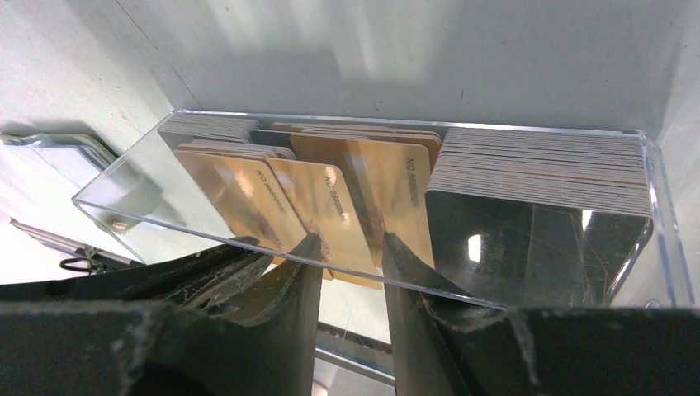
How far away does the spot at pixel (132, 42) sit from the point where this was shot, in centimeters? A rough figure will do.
~15 cm

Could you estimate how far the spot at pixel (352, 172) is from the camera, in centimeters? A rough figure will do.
~13 cm

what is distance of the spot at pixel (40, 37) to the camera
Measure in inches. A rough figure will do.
~7 in

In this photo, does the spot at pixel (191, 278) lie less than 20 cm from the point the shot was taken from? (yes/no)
yes

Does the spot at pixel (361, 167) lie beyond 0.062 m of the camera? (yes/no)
yes

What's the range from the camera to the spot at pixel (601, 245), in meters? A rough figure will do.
~0.09 m

